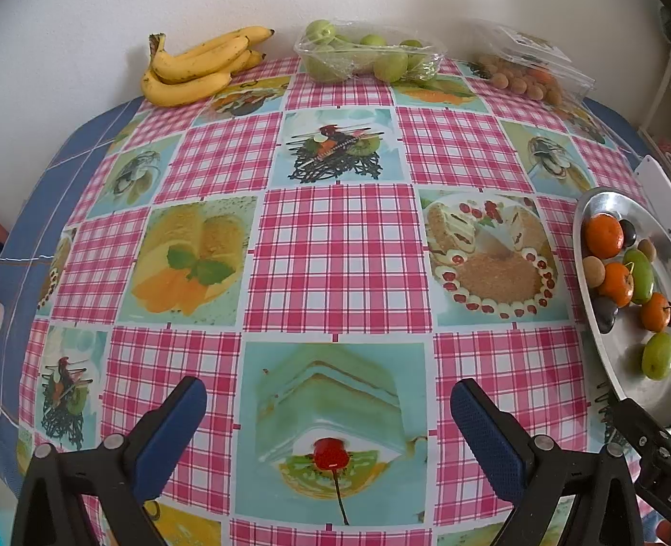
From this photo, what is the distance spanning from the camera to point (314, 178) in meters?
0.240

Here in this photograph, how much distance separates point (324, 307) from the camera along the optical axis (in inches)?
7.38

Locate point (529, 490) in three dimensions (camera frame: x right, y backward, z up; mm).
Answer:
(47, -44, -50)

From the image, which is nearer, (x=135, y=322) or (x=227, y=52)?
(x=135, y=322)

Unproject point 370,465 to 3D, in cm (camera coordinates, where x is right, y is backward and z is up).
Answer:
(2.0, -13.9, -10.7)

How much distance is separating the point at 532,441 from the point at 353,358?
120 mm

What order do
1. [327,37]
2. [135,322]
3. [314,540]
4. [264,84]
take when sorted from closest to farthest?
[314,540]
[135,322]
[327,37]
[264,84]

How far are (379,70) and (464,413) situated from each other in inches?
14.16

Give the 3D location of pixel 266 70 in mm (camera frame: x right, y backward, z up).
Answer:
(-103, -370, 315)

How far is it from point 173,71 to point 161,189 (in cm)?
22.7

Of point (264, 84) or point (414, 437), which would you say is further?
point (264, 84)

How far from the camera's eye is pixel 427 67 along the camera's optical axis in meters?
0.280

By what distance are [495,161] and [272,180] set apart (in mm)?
211

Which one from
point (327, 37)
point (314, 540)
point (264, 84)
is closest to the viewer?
point (314, 540)

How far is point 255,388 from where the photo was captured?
0.166 m

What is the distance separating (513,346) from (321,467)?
0.142 metres

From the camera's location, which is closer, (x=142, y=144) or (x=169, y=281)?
(x=169, y=281)

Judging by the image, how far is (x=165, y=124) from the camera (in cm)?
32.5

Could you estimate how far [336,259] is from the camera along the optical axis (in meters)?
0.204

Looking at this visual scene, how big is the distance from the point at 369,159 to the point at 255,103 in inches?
6.96

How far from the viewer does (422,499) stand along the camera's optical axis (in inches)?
4.95

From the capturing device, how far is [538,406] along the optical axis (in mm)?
144

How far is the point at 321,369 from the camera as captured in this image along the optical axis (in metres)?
0.169
